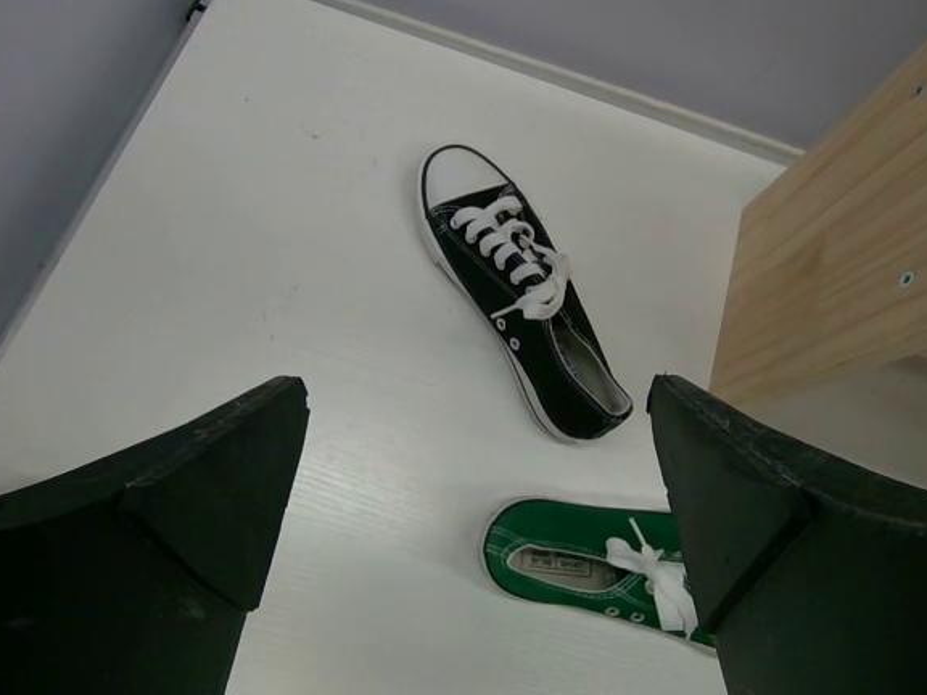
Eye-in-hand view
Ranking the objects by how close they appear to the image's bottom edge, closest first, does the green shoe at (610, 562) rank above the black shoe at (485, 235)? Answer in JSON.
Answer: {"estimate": "yes"}
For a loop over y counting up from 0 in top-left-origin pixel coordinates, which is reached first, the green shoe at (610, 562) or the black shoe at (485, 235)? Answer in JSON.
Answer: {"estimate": "the black shoe"}
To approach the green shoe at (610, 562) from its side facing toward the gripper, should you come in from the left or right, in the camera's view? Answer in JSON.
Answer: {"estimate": "left"}
